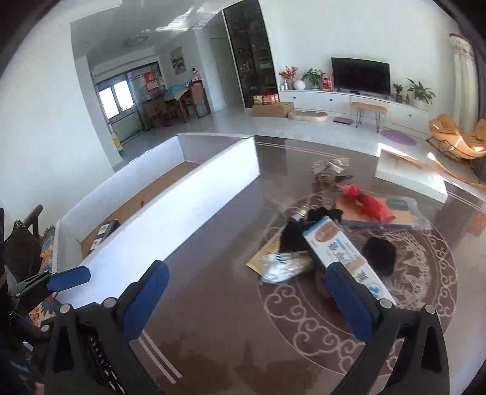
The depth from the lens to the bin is 31.0 centimetres.
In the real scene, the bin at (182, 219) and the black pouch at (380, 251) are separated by 30.5 centimetres, point to point.
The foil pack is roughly 3.4 centimetres across.
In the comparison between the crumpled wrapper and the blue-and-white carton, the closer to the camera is the blue-and-white carton.
